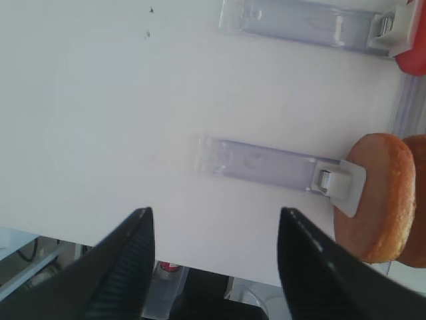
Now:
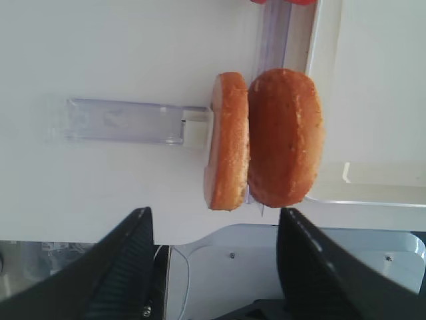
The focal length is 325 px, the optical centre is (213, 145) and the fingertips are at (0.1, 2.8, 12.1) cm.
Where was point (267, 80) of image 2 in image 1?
[418, 144]
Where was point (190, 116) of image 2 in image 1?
[327, 167]
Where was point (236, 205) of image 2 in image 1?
[391, 259]
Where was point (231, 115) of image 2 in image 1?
[400, 174]
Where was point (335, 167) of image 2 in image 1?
out of view
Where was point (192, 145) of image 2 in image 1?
[333, 195]
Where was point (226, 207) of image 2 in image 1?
[379, 259]
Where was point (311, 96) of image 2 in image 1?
out of view
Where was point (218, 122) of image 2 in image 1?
[376, 178]
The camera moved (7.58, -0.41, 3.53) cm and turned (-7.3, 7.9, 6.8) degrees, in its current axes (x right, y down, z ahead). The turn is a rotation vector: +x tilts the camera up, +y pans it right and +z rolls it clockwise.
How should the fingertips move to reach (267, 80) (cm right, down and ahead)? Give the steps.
Same point in image 1: (418, 144)
Lens distortion: small
Without the rotation = (418, 144) rotated by (7.3, -7.9, -6.8) degrees = (358, 84)
Parallax in x = 358 − 267 = 91 px
Pixels from centre = 358 − 213 = 145 px
Depth = (focal length × move right − pixels from centre × move ahead) ÷ parallax = (325 × 7.58 − 145 × 3.53) ÷ 91 = (2463.5 − 511.85) ÷ 91 = 1951.65 ÷ 91 = 21.4 cm
Right of the camera = (x − centre x) × depth ÷ focal length = (267 − 213) × 21.4 ÷ 325 = 3.6 cm
Down from the camera = (y − centre y) × depth ÷ focal length = (80 − 145) × 21.4 ÷ 325 = -4.3 cm
From the fingertips = (right, down, depth) − fingertips = (3.6, -4.3, 21.4) − (0.1, 2.8, 12.1) = (3.5, -7.1, 9.3) cm
Is that point where the fingertips would close? no
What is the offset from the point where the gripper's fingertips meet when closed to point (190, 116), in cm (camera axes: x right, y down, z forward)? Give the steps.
Same point in image 1: (327, 167)
Lens distortion: small
Without the rotation = (327, 167) rotated by (7.3, -7.9, -6.8) degrees = (278, 115)
Parallax in x = 278 − 190 = 88 px
Pixels from centre = 278 − 213 = 65 px
Depth = (focal length × move right − pixels from centre × move ahead) ÷ parallax = (325 × 7.58 − 65 × 3.53) ÷ 88 = (2463.5 − 229.45) ÷ 88 = 2234.05 ÷ 88 = 25.4 cm
Right of the camera = (x − centre x) × depth ÷ focal length = (190 − 213) × 25.4 ÷ 325 = -1.8 cm
Down from the camera = (y − centre y) × depth ÷ focal length = (116 − 145) × 25.4 ÷ 325 = -2.3 cm
From the fingertips = (right, down, depth) − fingertips = (-1.8, -2.3, 25.4) − (0.1, 2.8, 12.1) = (-1.9, -5.1, 13.3) cm
Is that point where the fingertips would close? no
